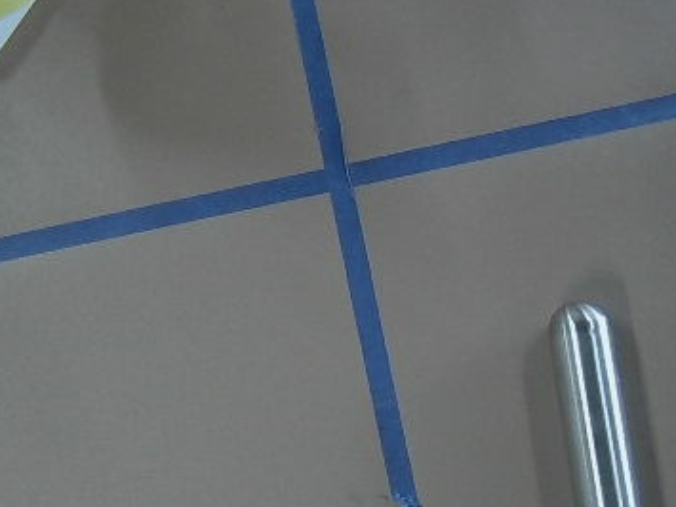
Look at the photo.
Seen from the camera, the spot at pixel [29, 500] lies at a depth of 365 mm.
The image puts the spot at pixel [52, 6] at a depth of 387 mm.
The spot at pixel [153, 403] is at a depth of 364 mm.
The spot at pixel [259, 109] is at a depth of 372 mm.
